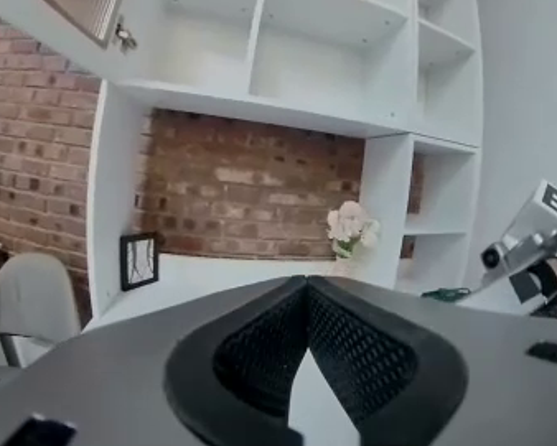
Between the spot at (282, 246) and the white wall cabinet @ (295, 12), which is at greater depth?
Of the spot at (282, 246) and the white wall cabinet @ (295, 12), the one farther from the camera is the spot at (282, 246).

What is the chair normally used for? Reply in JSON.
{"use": "sitting on"}

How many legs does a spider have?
Eight legs

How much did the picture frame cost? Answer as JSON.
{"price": null, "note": "can't tell from the photo"}

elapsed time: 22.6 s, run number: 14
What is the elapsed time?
22.6 s

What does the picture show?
A dark gripper points toward a white shelving unit against a brick wall, with a framed picture and pale flowers on it and a chair to the left.

